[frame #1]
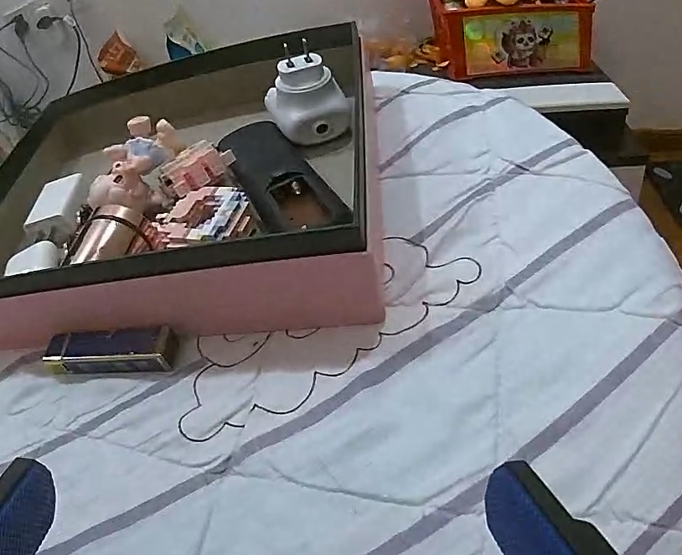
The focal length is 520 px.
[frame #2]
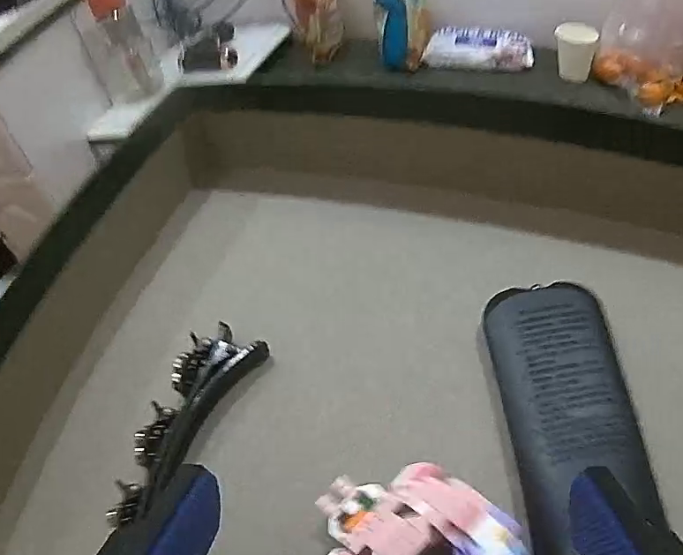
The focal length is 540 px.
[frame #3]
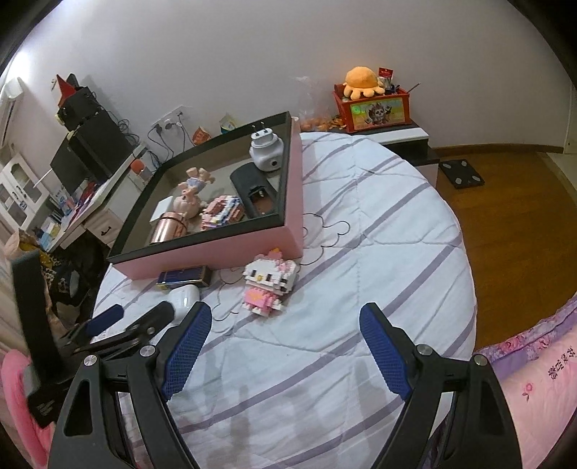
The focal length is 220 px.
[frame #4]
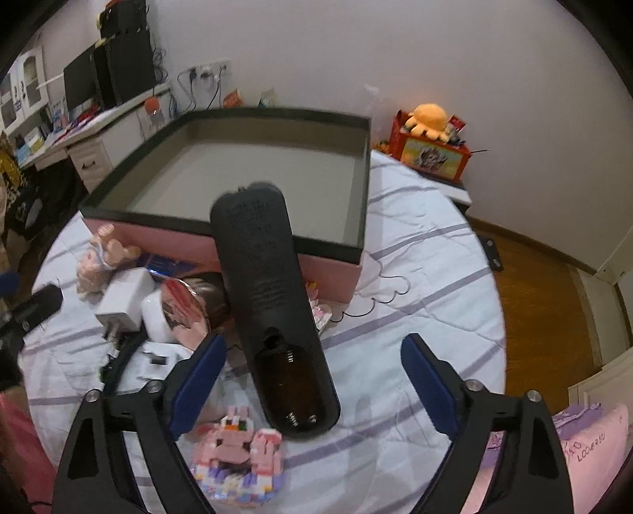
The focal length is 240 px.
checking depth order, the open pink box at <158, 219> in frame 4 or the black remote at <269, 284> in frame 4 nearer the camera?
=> the black remote
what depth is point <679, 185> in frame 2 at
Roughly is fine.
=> 0.19 m
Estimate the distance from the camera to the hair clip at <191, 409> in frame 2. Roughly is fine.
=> 0.19 m
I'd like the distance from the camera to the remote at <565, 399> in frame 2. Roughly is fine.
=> 0.16 m
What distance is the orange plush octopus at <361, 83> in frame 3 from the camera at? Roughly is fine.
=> 0.72 m
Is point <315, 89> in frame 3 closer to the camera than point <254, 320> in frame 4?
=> no
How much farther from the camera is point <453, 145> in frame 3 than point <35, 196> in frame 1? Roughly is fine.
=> 0.68 m
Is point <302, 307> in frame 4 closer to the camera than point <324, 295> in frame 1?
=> yes
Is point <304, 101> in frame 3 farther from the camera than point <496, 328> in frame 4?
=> yes
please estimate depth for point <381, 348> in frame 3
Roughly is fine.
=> 0.08 m
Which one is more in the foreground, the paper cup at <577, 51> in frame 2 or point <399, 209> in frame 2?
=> point <399, 209> in frame 2
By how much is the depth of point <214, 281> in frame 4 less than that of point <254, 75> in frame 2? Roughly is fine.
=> 0.89 m
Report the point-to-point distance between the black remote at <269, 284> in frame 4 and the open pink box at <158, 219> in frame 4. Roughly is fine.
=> 0.10 m
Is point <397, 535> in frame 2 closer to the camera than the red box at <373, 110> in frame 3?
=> yes
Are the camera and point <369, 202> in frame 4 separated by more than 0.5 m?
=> no
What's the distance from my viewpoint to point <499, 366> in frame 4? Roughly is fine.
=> 0.15 m
